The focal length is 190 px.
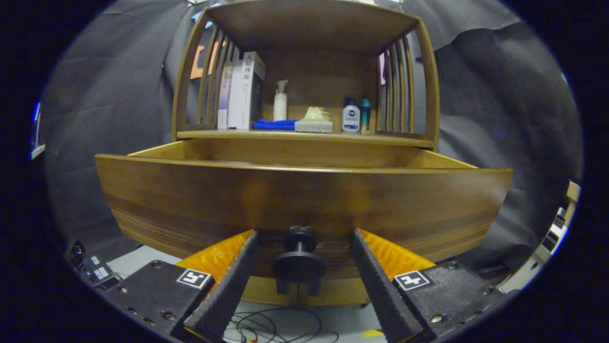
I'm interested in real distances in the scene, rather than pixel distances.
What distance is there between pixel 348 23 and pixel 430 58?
0.250 metres

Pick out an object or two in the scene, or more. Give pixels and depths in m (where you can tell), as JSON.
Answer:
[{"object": "black round knob", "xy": [299, 264]}, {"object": "wooden drawer", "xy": [305, 197], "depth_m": 0.137}, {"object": "pale sponge", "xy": [315, 125], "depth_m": 0.319}, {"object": "teal bottle", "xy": [366, 114], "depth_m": 0.590}, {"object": "countertop stand upright books", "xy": [241, 91], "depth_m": 0.441}, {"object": "white spray bottle", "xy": [280, 100], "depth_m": 0.556}]

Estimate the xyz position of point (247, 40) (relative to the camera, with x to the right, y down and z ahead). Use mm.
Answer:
(-200, -494, 446)

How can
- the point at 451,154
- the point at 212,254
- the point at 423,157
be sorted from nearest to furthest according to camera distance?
the point at 212,254
the point at 423,157
the point at 451,154

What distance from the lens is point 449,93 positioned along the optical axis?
25.10 inches

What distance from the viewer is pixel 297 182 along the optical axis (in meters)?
0.133

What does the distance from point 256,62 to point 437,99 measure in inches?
19.00

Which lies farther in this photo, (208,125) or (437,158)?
(208,125)

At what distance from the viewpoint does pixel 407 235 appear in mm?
152

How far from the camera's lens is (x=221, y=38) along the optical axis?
35.6cm

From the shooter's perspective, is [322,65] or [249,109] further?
[322,65]

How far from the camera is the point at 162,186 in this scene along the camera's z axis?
13.5 cm

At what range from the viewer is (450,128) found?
672mm

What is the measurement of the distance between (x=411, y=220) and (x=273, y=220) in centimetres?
12.3

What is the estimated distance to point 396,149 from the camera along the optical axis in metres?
0.363

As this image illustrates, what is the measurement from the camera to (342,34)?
39.7 cm

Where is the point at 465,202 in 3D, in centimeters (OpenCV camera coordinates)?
(17.6, 4.3, 14.3)

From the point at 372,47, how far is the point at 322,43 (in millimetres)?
174
